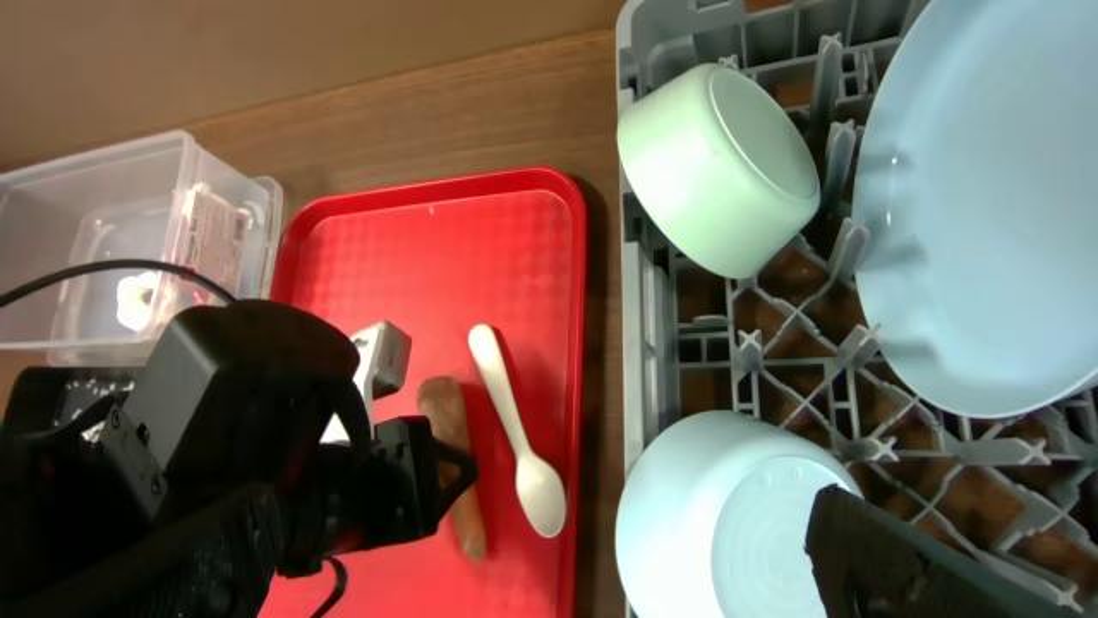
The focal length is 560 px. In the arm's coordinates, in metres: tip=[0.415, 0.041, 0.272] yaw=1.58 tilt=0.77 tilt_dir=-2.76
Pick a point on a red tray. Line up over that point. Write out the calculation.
Red tray: at (440, 256)
Spot straight below the gripper: (668, 485)
Error right in the picture ≈ -0.193 m
Error up in the picture ≈ 0.174 m
Picture right, in the arm's axes = (cos(yaw), sin(yaw)) = (cos(1.58), sin(1.58)) = (-0.009, 1.000)
Picture up, in the arm's axes = (-sin(yaw), cos(yaw)) = (-1.000, -0.009)
Move = error right × picture right + error up × picture up = -0.193 × (-0.009, 1.000) + 0.174 × (-1.000, -0.009) = (-0.172, -0.195) m
Goal = tip + move = (0.415, 0.041) + (-0.172, -0.195) = (0.243, -0.154) m
Distance to move = √((-0.172)² + (-0.195)²) = 0.260 m
Lined up to begin with (within 0.02 m)? 0.260 ≥ 0.02, so no
